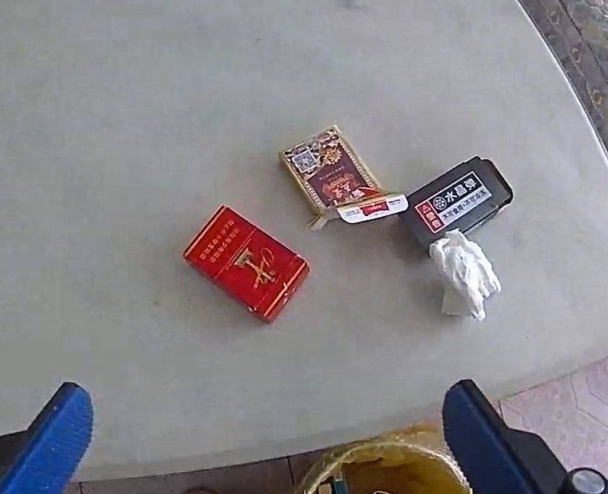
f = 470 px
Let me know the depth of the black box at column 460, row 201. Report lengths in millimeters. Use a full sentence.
In camera coordinates, the black box at column 460, row 201 has a depth of 385 millimeters.
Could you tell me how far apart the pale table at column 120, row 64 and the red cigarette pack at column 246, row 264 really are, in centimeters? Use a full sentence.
Going straight from the pale table at column 120, row 64 to the red cigarette pack at column 246, row 264 covers 28.4 centimeters.
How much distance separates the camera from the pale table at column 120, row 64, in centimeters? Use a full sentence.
From where the picture was taken, the pale table at column 120, row 64 is about 46.4 centimeters away.
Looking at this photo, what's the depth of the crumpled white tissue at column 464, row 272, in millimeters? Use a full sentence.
In camera coordinates, the crumpled white tissue at column 464, row 272 has a depth of 342 millimeters.
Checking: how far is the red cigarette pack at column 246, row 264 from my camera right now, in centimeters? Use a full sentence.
The red cigarette pack at column 246, row 264 is at a depth of 36.9 centimeters.
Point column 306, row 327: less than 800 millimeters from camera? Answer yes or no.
Yes
